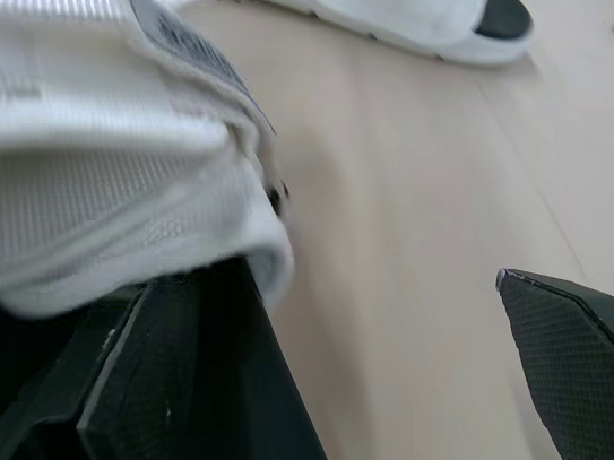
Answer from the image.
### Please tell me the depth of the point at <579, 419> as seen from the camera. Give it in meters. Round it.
0.07

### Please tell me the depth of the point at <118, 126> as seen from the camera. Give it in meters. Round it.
0.07

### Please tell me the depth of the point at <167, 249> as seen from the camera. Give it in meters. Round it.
0.08

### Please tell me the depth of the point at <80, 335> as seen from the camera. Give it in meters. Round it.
0.06

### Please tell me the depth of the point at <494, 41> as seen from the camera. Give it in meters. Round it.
0.25

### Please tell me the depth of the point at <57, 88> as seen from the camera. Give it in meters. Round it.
0.06

